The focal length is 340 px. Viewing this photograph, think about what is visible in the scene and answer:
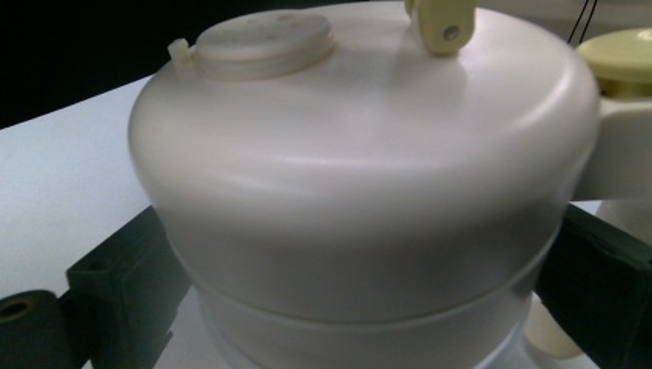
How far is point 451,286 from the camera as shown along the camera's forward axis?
0.161 feet

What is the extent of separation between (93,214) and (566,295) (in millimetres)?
242

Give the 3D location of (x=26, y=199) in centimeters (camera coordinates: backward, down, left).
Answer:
(-23.0, 1.0, 20.7)

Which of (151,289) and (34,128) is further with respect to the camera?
(34,128)

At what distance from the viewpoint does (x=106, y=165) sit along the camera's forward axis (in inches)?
9.94

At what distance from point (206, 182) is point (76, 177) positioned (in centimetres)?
25.8

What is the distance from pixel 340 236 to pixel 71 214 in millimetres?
235

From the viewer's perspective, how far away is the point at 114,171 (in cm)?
24.4

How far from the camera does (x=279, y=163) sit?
1.78 inches

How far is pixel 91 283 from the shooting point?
0.06 m

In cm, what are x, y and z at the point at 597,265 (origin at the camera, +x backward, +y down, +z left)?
(-6.5, 1.6, -5.4)

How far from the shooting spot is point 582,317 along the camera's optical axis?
0.231 ft

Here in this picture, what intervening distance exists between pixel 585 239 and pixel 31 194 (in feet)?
1.01

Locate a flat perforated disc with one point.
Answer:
[265,34]

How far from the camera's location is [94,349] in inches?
2.42

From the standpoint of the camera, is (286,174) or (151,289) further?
(151,289)

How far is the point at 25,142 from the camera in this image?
29.6cm

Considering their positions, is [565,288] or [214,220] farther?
[565,288]
